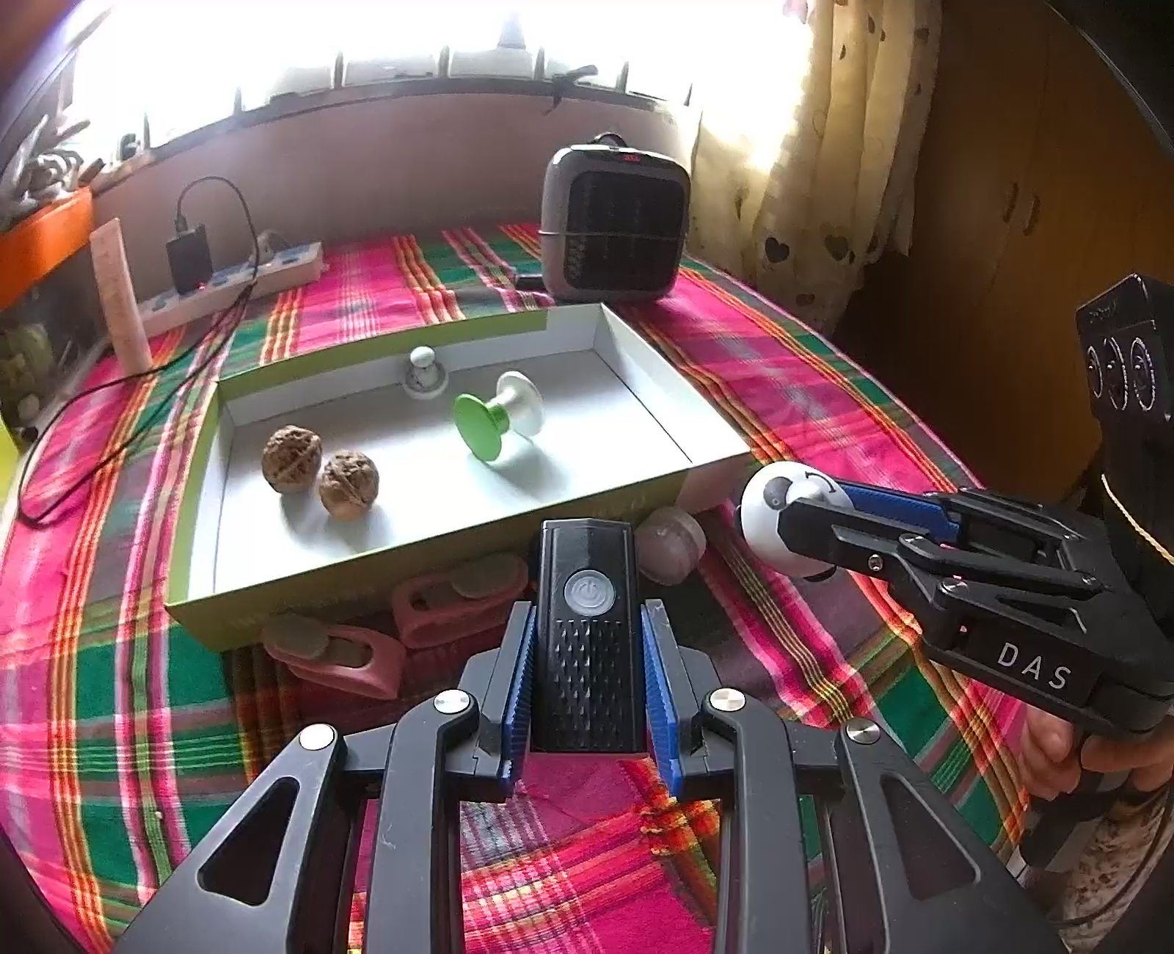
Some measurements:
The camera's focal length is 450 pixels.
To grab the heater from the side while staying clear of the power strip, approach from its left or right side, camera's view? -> right
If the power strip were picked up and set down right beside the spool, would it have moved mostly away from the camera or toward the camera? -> toward the camera
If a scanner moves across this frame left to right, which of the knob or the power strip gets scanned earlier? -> the power strip
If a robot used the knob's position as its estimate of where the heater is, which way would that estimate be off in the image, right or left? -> left
